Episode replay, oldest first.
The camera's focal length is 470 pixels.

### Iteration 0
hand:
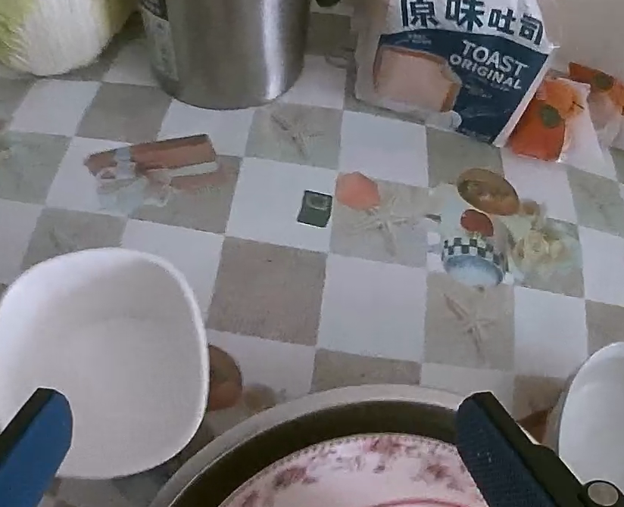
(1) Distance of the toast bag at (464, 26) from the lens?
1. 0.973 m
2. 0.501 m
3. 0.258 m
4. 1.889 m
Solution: 3.
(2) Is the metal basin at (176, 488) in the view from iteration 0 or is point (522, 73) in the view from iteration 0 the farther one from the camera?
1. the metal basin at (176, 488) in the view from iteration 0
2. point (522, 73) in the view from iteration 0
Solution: 2.

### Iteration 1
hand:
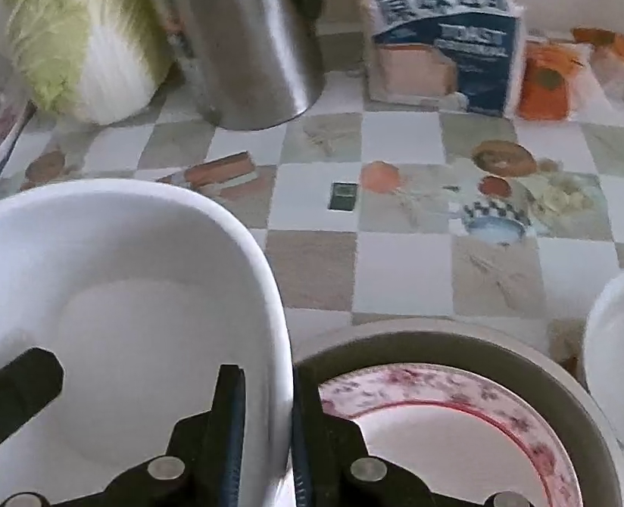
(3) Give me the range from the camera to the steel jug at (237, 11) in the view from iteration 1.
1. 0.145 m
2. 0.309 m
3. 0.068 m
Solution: 2.

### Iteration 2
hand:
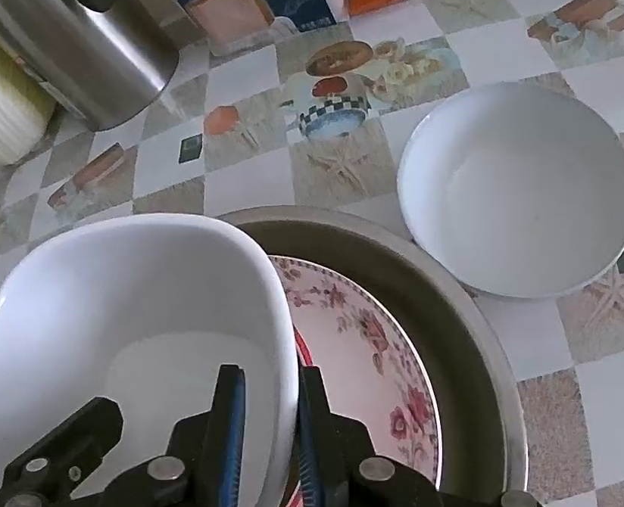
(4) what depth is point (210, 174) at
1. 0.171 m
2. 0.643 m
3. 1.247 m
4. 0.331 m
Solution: 4.
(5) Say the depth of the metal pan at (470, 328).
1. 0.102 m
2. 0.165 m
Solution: 2.
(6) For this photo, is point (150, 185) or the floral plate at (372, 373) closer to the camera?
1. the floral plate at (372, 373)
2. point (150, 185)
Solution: 1.

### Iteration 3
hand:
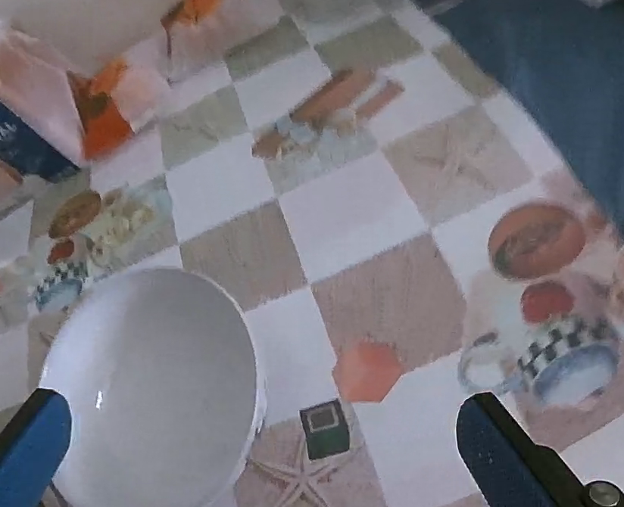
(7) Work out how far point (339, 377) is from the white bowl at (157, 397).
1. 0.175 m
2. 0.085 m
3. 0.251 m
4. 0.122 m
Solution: 2.
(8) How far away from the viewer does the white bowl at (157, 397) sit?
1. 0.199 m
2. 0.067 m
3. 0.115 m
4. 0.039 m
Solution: 1.

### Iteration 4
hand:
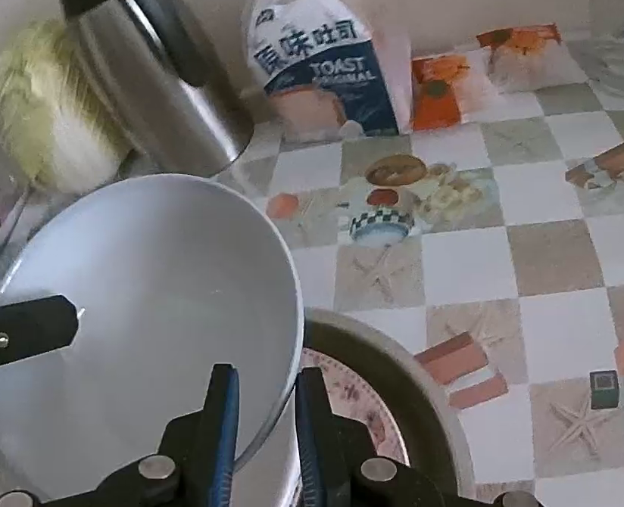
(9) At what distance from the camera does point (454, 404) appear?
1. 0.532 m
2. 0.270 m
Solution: 2.
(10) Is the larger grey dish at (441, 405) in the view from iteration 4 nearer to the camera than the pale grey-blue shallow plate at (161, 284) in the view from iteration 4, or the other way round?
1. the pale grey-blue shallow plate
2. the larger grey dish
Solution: 1.
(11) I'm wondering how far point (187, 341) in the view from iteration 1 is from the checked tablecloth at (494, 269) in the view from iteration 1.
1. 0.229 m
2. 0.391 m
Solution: 1.

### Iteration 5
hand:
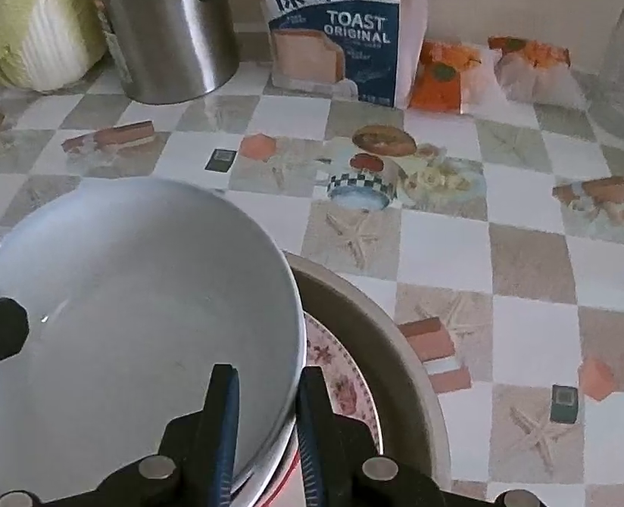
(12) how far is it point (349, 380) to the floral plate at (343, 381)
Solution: 0.004 m
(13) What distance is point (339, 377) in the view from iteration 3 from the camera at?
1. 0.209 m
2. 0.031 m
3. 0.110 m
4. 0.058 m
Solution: 1.
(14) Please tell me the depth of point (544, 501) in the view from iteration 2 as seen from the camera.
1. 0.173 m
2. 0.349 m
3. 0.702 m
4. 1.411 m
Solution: 1.
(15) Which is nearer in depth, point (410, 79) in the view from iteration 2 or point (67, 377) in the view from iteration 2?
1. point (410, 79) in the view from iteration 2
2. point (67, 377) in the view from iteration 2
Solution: 2.
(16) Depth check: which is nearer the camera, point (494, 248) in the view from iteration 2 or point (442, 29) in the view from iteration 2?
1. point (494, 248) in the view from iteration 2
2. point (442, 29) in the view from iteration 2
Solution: 1.
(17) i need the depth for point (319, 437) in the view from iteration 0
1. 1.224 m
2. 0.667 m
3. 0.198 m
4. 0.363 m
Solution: 3.
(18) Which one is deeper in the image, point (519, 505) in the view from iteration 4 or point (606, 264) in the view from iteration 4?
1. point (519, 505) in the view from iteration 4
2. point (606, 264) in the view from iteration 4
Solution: 2.
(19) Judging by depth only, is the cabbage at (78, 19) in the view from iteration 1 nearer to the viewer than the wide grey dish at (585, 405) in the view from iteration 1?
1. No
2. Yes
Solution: 1.
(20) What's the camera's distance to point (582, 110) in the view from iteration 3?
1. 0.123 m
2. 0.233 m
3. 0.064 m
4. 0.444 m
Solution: 2.
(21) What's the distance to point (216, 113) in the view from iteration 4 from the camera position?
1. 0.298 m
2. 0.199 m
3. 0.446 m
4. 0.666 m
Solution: 3.
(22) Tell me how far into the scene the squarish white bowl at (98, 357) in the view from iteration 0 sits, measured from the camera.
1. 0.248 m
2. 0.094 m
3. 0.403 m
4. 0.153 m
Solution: 1.
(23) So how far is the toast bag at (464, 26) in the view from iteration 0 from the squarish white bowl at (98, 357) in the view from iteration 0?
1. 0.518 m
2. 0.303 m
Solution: 2.
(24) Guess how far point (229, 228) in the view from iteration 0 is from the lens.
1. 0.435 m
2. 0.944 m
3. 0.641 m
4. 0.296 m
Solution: 4.
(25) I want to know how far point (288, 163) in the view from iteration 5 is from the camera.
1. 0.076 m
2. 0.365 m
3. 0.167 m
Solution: 2.
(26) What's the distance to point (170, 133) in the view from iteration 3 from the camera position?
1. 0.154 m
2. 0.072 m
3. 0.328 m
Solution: 3.
